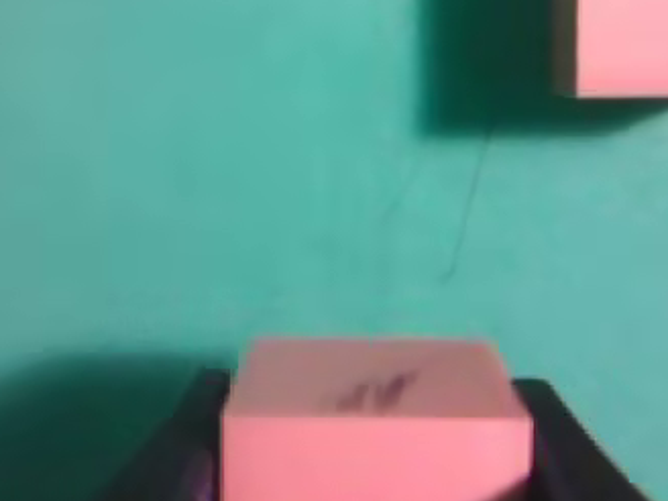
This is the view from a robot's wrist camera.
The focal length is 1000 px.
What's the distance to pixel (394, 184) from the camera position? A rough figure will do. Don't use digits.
Seven inches
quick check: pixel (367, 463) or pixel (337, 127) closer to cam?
Pixel (367, 463)
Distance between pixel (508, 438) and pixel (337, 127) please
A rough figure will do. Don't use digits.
Three inches
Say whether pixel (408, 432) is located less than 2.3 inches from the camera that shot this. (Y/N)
N
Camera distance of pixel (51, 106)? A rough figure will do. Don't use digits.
Seven inches
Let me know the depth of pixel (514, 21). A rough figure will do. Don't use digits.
Seven inches
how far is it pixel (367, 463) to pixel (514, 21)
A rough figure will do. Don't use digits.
Four inches
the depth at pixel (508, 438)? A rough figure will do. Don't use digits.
Four inches
